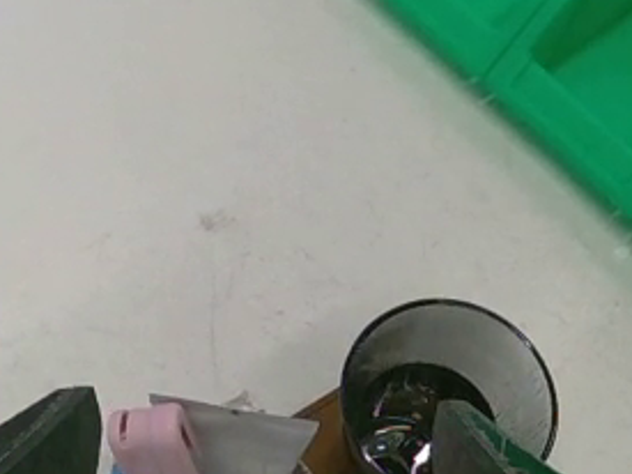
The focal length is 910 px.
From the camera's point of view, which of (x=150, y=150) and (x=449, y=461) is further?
(x=150, y=150)

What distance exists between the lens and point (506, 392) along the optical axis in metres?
0.37

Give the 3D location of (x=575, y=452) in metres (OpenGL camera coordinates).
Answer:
(0.137, -0.114, -0.474)

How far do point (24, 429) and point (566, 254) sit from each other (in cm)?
45.4

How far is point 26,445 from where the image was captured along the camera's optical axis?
0.11 meters

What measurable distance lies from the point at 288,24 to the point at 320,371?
0.24 m

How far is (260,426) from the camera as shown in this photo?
0.26 m

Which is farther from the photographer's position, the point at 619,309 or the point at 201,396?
the point at 619,309

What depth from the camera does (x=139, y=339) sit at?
1.563 feet

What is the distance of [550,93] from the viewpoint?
0.53 metres

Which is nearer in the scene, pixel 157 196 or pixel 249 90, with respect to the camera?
pixel 157 196

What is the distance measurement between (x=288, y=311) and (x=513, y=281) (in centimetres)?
13.2

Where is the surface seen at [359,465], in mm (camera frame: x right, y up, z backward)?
(16, -86, -337)

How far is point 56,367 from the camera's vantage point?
46.4cm

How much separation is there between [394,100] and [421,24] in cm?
4.8

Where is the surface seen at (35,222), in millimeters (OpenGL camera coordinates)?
(-157, 8, -504)

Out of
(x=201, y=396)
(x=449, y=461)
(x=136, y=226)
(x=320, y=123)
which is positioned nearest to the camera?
(x=449, y=461)

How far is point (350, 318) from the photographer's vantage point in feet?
1.63

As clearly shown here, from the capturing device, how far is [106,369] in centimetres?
46.6

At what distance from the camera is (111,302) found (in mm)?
485

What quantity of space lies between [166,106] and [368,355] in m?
0.26

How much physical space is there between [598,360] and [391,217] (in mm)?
141

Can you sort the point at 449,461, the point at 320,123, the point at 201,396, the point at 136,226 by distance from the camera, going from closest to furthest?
the point at 449,461 < the point at 201,396 < the point at 136,226 < the point at 320,123
